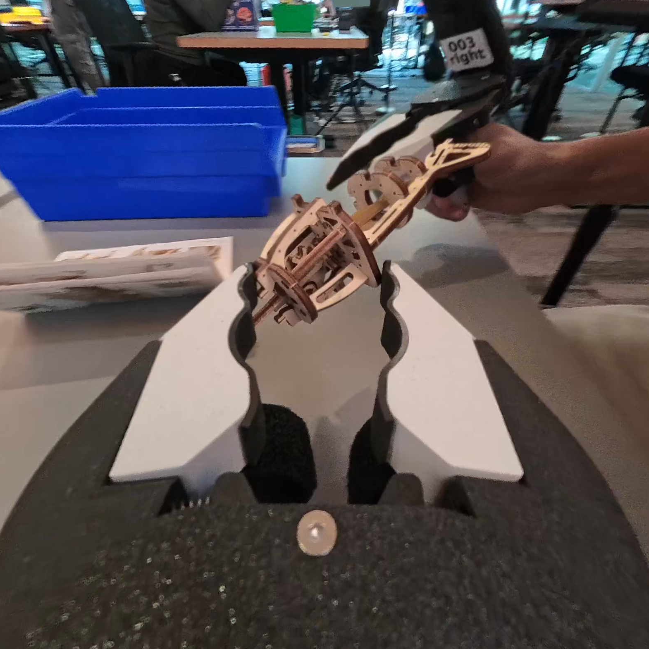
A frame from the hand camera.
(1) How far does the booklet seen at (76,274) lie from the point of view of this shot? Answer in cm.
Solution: Looks like 20.8 cm.
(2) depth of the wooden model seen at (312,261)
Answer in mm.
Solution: Maybe 125 mm.
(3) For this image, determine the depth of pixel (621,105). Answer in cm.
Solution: Approximately 345.5 cm.
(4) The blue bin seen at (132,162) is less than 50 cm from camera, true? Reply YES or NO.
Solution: YES
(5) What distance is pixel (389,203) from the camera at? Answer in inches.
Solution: That's 5.7 in.
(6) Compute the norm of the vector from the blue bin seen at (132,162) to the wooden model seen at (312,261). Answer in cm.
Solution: 31.1 cm or so.
